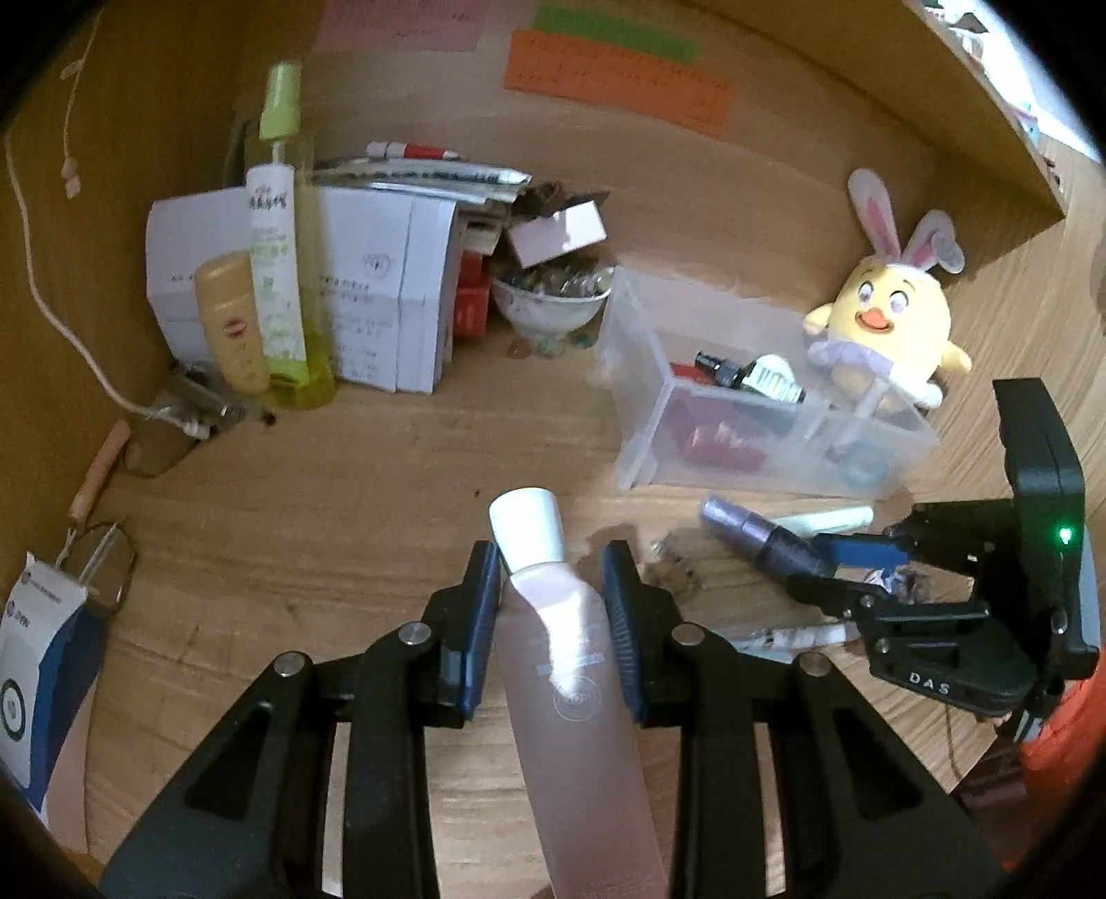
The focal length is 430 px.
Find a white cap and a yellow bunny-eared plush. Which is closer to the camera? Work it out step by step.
White cap: at (524, 516), depth ~ 11.9 cm
Yellow bunny-eared plush: at (889, 307), depth ~ 32.0 cm
Depths: 11.9 < 32.0
Closer: white cap
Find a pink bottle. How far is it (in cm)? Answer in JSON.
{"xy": [570, 719], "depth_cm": 9.2}
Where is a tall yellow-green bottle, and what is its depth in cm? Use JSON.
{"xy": [282, 154], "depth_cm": 14.4}
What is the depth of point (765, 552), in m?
0.205
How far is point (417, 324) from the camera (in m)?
0.243
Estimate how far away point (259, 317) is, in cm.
20.2
